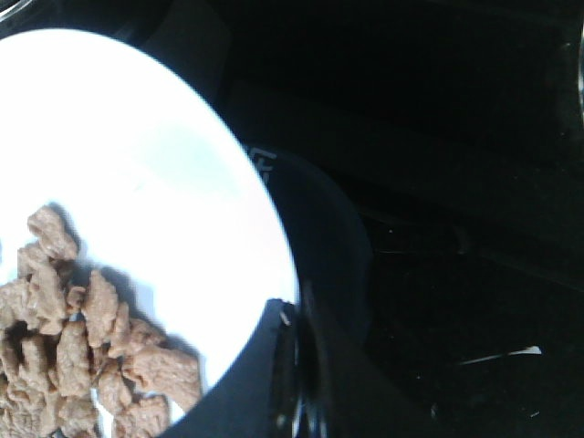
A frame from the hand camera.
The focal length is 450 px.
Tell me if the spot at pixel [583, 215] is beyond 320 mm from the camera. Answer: No.
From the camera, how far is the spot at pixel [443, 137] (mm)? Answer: 190 mm or so.
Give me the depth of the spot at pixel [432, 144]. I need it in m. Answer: Close to 0.191 m.
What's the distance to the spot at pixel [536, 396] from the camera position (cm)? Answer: About 17.4 cm.
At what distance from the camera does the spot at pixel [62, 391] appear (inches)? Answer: Roughly 6.1 in from the viewpoint.
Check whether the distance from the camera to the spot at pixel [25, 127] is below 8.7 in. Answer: Yes.
